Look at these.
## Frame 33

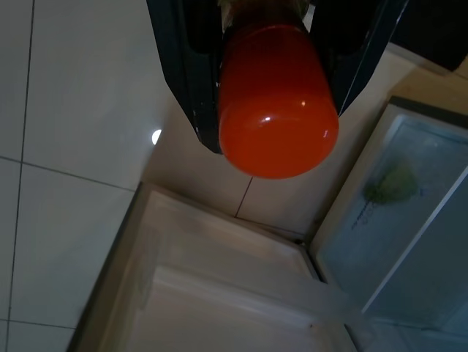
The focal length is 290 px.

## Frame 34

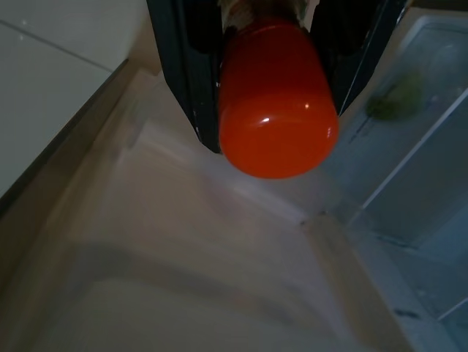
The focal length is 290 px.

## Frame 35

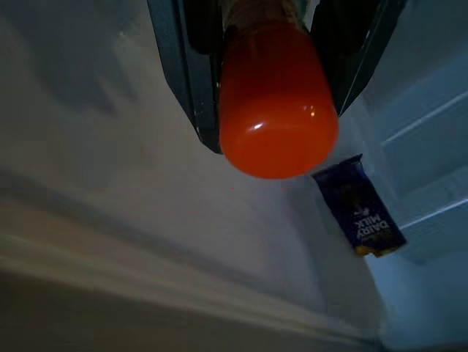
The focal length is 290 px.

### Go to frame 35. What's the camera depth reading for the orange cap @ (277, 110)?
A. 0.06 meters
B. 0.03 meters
A. 0.06 meters

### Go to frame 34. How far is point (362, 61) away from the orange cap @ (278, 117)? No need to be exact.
0.03 meters

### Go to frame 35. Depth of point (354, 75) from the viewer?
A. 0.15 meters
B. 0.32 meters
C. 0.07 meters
C. 0.07 meters

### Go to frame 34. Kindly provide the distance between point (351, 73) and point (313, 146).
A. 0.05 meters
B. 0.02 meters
B. 0.02 meters

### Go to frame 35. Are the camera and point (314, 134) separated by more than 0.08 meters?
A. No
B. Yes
A. No

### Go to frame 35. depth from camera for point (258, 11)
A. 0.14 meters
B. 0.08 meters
B. 0.08 meters

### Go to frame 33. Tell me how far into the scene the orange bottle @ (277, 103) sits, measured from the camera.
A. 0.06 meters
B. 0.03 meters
A. 0.06 meters

